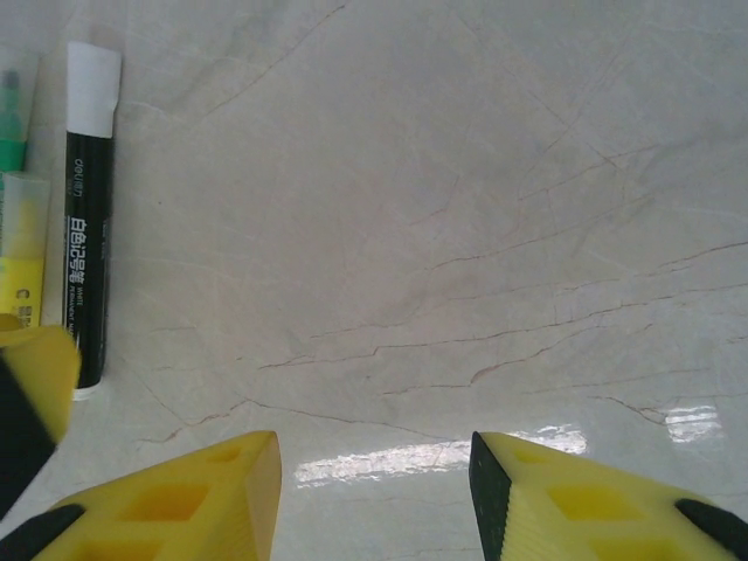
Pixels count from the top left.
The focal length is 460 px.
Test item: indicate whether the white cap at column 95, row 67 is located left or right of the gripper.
I'm going with left.
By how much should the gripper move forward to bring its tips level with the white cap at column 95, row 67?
Approx. 12.5 centimetres.
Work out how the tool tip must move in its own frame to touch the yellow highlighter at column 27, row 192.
It's 14.2 centimetres to the left, 2.3 centimetres up and 11.5 centimetres forward.
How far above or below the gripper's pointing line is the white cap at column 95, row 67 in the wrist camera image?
Jog 6.9 centimetres up.
